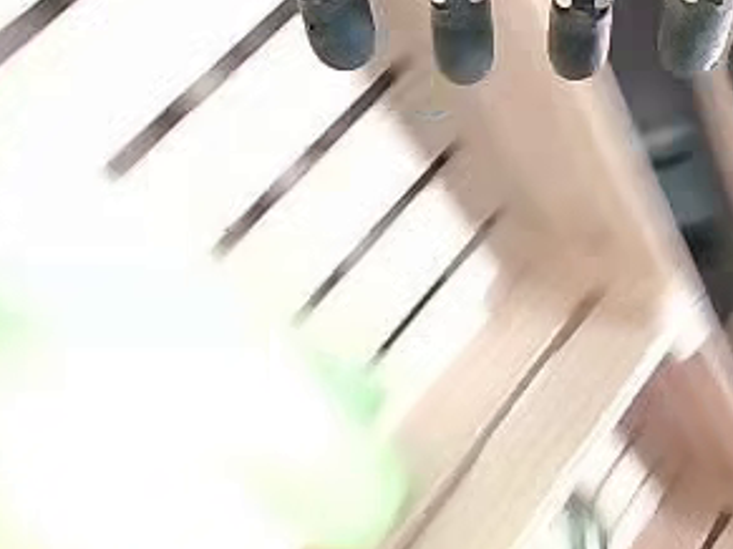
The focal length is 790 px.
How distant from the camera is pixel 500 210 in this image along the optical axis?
53.7 cm

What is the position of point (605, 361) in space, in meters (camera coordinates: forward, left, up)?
(0.493, -0.153, -0.057)

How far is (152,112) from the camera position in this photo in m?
0.413

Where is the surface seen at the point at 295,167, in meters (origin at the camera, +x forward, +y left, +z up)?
(0.461, 0.038, 0.061)

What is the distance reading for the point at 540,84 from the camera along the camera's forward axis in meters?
0.425

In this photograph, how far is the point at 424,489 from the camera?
1.682 ft

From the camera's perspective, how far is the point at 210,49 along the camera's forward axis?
0.419m

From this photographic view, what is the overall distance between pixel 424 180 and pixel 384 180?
28 mm

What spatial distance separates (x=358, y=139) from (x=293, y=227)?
64mm

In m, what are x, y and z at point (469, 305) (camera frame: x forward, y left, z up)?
(0.548, -0.072, -0.022)

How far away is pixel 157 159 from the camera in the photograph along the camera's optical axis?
0.420 metres

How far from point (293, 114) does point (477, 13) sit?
0.983 ft

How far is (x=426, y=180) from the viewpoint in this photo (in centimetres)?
50.5

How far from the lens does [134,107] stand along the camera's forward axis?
408 millimetres

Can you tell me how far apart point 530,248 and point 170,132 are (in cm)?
25.4

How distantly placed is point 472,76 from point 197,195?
28.0cm

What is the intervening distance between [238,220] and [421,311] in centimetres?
14.3

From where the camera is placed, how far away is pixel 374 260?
1.653 ft
